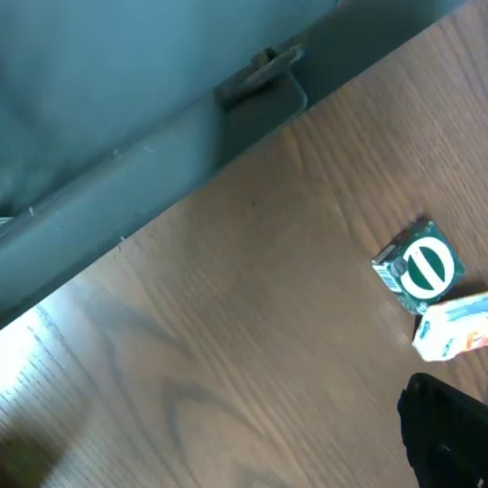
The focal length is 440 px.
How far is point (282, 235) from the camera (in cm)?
39.6
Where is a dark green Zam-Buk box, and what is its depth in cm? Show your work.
Location: (418, 265)
Opposite edges: (395, 237), (443, 294)
Size in pixels = √((443 − 395)² + (294 − 237)²) = 75 px
Real size ≈ 6.7 cm
Distance = focal length × real size / size in pixels = 440 × 6.7 / 75 = 39.3 cm
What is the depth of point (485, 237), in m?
0.438
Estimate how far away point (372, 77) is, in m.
0.404
